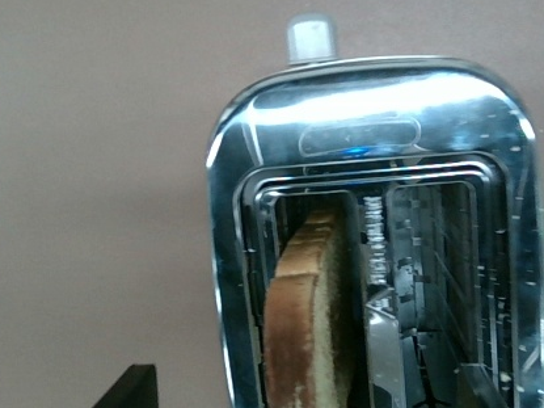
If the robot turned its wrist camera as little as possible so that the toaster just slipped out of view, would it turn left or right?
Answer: left
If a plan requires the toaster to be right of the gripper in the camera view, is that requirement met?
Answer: yes
